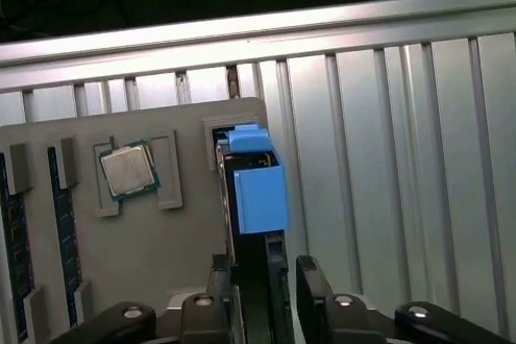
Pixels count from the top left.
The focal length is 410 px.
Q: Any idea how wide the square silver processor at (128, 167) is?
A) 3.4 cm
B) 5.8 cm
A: A
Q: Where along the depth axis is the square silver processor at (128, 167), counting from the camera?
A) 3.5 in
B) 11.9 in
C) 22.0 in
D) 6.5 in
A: B
